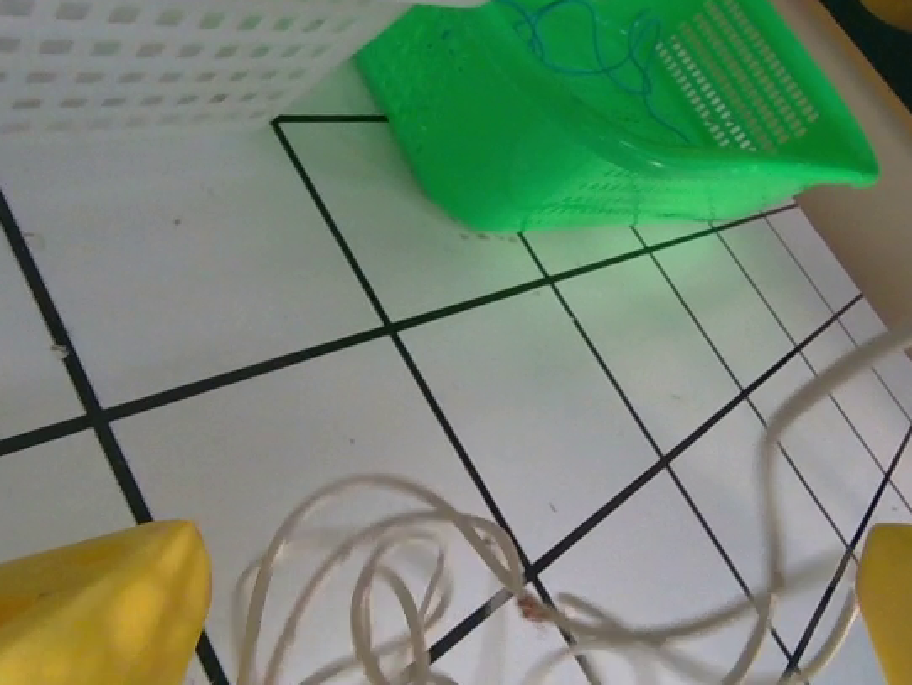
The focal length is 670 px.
Is the white basket at (138, 17) found on the right side of the jaws from the camera's view?
A. Yes
B. No
Answer: B
For this frame, decide whether the end effector is aligned with the bright green plastic basket at (519, 143) to within 40mm.
A. Yes
B. No
Answer: A
I'd like the distance from the camera to the bright green plastic basket at (519, 143).
A. 129mm
B. 242mm
Answer: B
What is the distance between the camera and the white basket at (138, 17)?
A. 151mm
B. 318mm
C. 219mm
Answer: A
What's the vertical misalignment between the gripper heading and the white basket at (138, 17), seen in the wrist cam?
A. 66mm down
B. 66mm up
Answer: B
